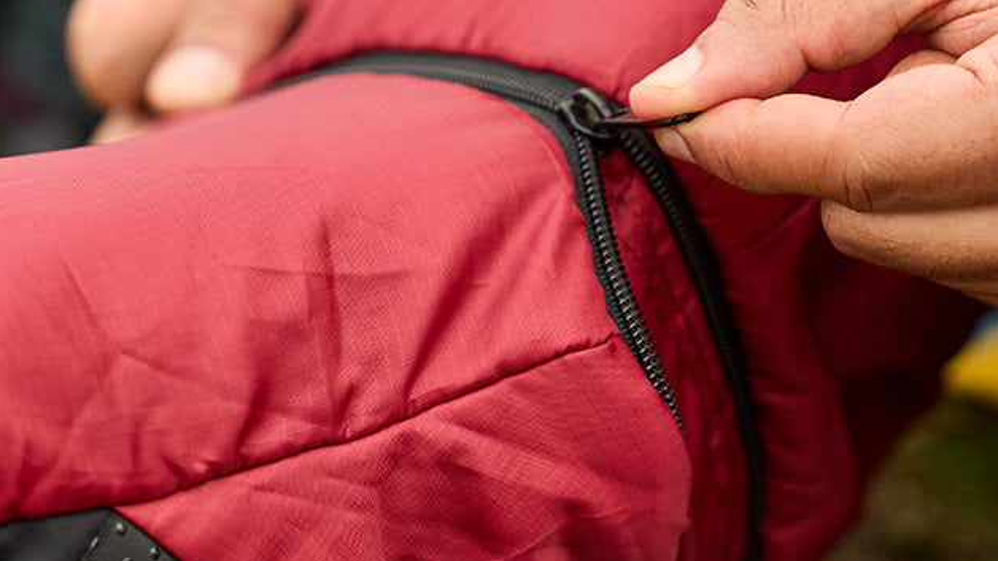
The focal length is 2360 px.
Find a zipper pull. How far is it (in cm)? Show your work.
Pixel: (611, 116)
Edge pixels: (558, 110), (698, 115)
Size in the image = sqrt((698 - 558)^2 + (115 - 110)^2) = 140 px
Physical size: about 2.8 cm
Distance from the camera = focal length * physical size / size in the image = 2360 * 2.8 / 140 = 47.2 cm
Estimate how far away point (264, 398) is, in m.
0.434
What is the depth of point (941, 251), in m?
0.466
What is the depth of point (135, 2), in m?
0.659
